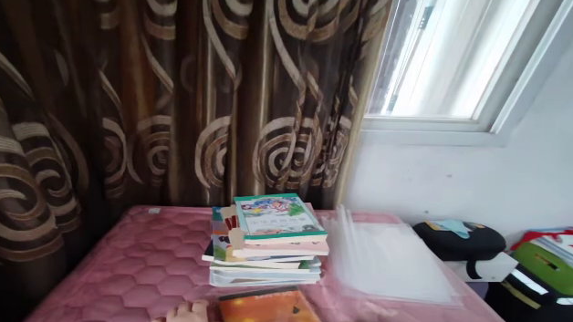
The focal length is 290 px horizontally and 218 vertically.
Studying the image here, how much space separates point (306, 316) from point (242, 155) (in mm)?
581

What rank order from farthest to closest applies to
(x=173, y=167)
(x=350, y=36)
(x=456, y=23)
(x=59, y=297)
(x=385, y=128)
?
1. (x=456, y=23)
2. (x=385, y=128)
3. (x=173, y=167)
4. (x=350, y=36)
5. (x=59, y=297)

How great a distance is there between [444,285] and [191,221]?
62.1 centimetres

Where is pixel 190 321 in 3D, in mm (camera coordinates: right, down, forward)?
(-134, 299, 342)

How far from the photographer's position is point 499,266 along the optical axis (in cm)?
106.4

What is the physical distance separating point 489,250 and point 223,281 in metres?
1.01

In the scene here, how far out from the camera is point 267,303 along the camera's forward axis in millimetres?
438

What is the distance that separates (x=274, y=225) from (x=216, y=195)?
395mm

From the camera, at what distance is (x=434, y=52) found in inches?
50.43

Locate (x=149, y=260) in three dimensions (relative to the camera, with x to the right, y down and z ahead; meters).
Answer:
(-0.302, 0.289, 0.562)

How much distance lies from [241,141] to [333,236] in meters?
0.42

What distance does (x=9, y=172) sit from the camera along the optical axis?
1.158 feet

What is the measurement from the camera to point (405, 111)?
55.75 inches

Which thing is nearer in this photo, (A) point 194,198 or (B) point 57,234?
(B) point 57,234

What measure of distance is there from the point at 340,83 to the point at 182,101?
0.39 metres

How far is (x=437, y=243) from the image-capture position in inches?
41.09

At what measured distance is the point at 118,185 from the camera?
2.209 ft

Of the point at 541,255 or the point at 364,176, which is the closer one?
the point at 364,176

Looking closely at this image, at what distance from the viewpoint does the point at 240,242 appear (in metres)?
0.47

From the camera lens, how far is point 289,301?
1.478 feet

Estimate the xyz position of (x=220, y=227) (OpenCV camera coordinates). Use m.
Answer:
(-0.147, 0.196, 0.606)

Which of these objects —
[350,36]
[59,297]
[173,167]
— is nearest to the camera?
[59,297]

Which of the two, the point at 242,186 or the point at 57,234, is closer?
the point at 57,234
